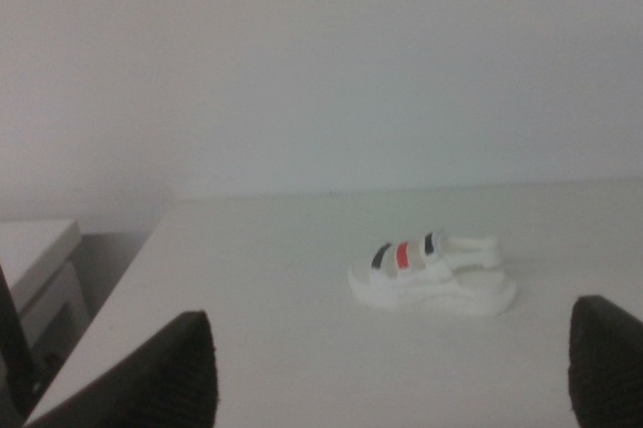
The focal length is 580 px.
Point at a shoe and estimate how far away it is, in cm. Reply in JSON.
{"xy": [430, 275], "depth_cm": 44.2}
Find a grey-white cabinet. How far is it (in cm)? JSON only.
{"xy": [25, 285], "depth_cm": 51.9}
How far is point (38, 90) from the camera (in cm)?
60.5
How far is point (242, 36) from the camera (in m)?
0.594
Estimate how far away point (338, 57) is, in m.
0.606
